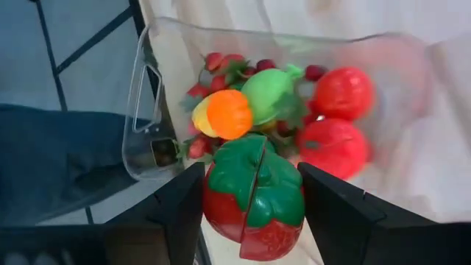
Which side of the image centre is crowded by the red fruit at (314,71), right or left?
right

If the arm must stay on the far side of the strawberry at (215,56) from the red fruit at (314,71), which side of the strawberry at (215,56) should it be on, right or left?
left

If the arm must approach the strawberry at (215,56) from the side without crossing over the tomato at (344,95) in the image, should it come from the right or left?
left

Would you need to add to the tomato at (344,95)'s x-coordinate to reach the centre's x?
no

